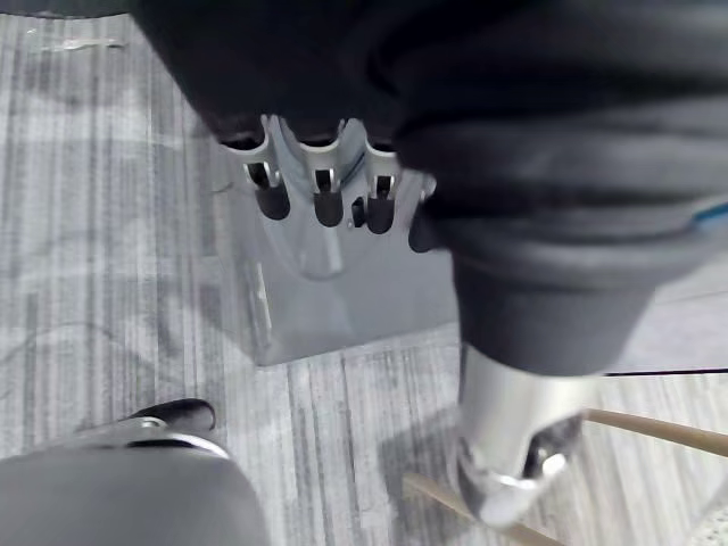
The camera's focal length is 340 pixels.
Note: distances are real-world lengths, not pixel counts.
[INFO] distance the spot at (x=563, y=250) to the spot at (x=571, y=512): 100 cm
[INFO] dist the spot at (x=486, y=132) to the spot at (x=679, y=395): 147 cm
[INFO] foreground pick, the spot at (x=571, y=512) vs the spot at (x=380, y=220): The spot at (x=380, y=220)
